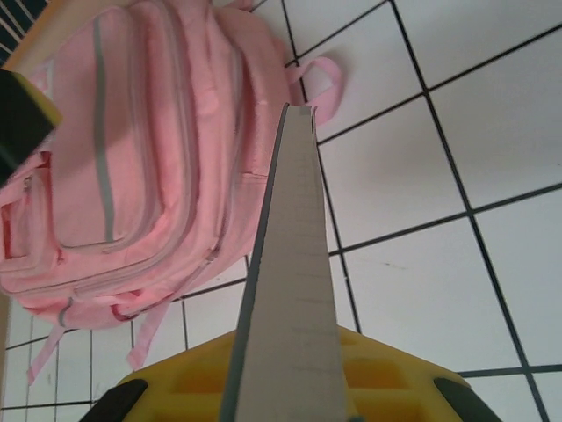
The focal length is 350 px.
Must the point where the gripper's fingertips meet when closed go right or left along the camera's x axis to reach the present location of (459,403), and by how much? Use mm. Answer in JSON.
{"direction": "right", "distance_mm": 26}

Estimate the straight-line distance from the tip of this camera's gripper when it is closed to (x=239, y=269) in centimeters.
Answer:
25.8

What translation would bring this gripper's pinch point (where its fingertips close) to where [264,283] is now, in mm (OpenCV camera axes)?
(-5, -22, -32)

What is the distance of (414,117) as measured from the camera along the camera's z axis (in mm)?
269

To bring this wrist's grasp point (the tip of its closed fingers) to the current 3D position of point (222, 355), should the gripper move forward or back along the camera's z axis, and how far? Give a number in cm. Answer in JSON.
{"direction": "back", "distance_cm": 2.3}

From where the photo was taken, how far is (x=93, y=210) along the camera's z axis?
12.12 inches

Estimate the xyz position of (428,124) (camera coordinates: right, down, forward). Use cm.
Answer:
(11.2, -6.8, 26.2)

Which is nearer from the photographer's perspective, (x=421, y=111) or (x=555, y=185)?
(x=555, y=185)

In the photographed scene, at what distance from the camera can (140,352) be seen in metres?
0.41

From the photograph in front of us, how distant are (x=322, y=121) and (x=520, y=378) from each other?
0.24 meters

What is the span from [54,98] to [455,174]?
39.2 centimetres

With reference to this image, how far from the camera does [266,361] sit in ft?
0.16

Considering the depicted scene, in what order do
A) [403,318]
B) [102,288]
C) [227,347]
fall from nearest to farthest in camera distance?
[227,347] → [403,318] → [102,288]

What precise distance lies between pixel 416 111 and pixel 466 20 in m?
0.07

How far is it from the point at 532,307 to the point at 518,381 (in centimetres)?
4.5

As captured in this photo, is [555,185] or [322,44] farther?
[322,44]

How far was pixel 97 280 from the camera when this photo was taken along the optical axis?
34.3 centimetres

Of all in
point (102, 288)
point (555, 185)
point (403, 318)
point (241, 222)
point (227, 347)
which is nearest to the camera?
point (227, 347)

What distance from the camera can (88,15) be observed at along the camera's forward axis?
50.5cm

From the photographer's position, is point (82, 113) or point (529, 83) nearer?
point (529, 83)

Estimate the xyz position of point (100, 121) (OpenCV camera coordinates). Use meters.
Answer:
(-0.161, -0.083, 0.307)

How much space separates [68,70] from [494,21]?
1.255 ft

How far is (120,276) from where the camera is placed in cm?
33.0

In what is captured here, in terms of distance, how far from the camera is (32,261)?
367 mm

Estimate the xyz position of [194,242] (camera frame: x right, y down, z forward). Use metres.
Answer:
(-0.073, 0.023, 0.295)

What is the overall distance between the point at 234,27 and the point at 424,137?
0.607 feet

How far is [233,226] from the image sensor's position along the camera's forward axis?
0.962 ft
